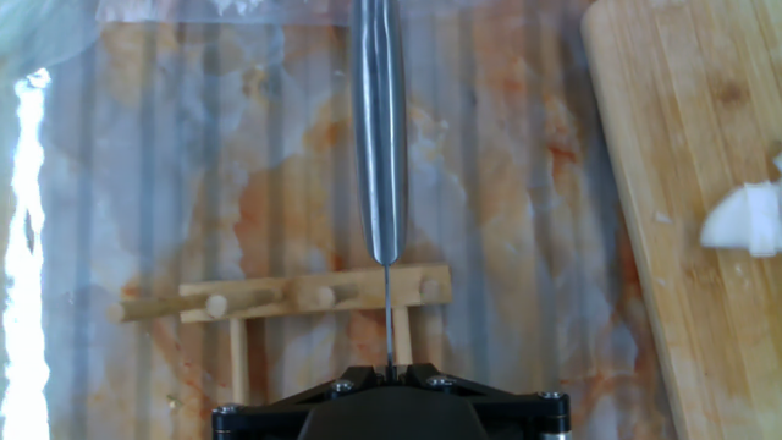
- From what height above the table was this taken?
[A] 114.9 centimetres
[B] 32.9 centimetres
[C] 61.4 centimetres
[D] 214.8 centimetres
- B
